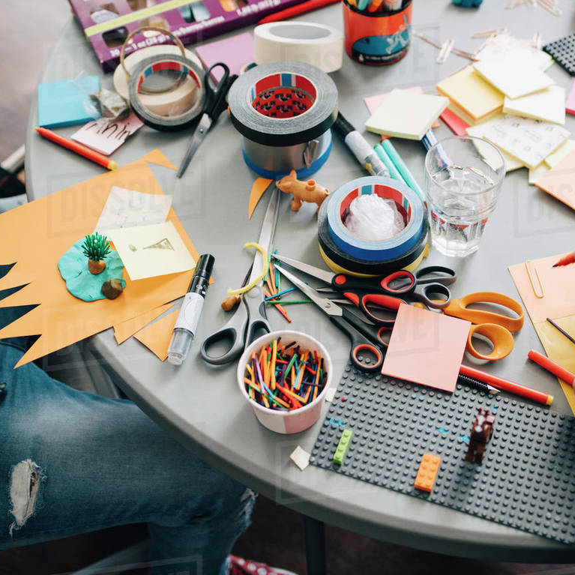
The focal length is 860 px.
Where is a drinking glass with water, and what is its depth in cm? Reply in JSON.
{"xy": [461, 192], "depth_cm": 84.0}
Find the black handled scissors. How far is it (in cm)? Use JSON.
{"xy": [250, 301], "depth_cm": 77.3}
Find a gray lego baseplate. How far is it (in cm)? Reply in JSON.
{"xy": [439, 427], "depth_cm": 70.9}
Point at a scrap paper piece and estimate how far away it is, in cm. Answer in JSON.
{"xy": [43, 255], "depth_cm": 81.4}
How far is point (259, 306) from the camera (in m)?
0.768
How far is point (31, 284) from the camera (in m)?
0.793
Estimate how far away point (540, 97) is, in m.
0.917
